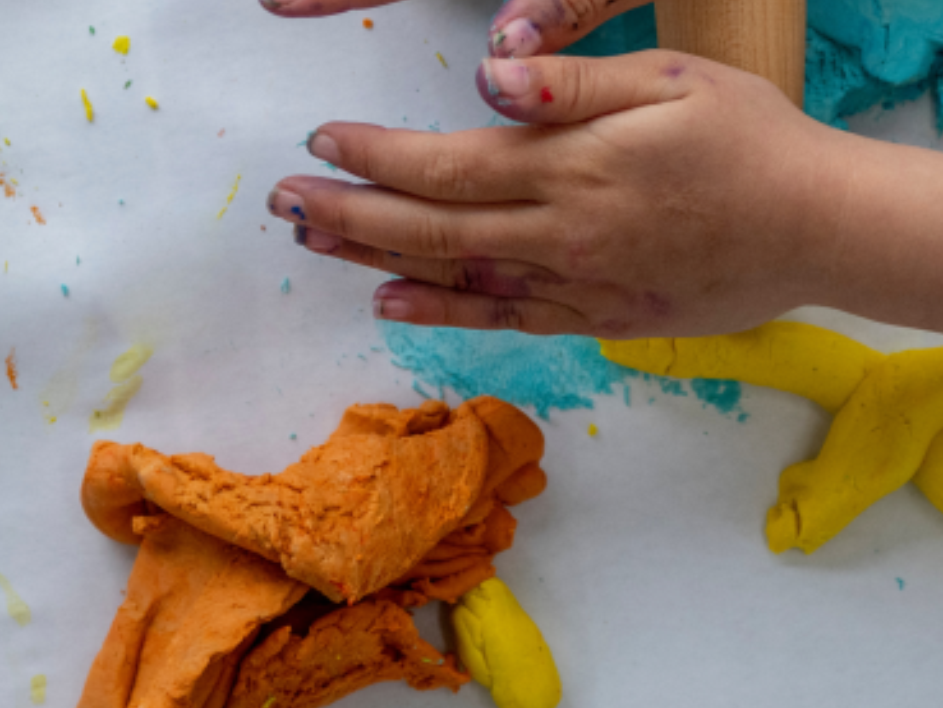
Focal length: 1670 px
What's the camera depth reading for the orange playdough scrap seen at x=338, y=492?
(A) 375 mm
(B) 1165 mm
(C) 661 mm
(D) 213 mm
(A) 375 mm
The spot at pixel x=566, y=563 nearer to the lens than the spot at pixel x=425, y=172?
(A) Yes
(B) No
(B) No
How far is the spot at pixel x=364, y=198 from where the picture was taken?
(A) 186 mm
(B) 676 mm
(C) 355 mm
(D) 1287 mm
(C) 355 mm
